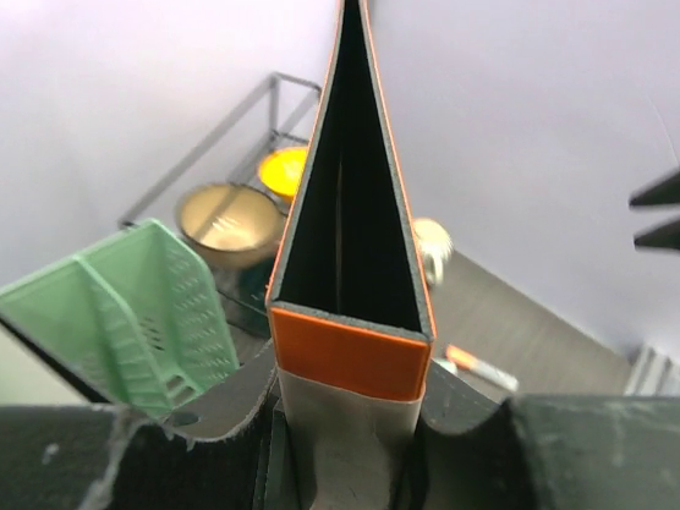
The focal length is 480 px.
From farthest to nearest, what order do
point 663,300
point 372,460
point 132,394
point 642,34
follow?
1. point 663,300
2. point 642,34
3. point 132,394
4. point 372,460

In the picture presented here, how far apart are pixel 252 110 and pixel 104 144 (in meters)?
0.27

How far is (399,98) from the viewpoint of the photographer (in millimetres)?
928

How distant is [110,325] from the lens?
1.521 ft

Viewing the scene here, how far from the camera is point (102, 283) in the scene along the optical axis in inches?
16.76

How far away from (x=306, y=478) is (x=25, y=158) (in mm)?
624

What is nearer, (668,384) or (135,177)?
(135,177)

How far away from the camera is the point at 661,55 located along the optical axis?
0.63 meters

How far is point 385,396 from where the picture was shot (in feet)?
0.24

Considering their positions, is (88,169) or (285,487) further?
(88,169)

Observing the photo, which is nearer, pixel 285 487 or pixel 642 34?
pixel 285 487

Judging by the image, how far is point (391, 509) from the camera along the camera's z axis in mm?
95

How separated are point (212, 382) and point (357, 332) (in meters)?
0.59

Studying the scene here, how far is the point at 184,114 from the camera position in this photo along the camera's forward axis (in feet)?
2.37

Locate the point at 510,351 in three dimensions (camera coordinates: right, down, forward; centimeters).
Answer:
(28.4, 16.1, 78.4)

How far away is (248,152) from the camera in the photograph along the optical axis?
34.93 inches

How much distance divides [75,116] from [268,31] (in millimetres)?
325

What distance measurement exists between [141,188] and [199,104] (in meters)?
0.16

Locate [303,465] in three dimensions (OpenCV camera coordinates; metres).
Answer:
(-0.007, 0.040, 0.091)

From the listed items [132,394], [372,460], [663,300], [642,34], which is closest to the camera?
[372,460]

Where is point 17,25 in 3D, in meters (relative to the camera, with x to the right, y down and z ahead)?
(-0.327, -0.233, 0.498)

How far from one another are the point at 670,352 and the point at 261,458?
0.96 m

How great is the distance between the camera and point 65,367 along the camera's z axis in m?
0.33
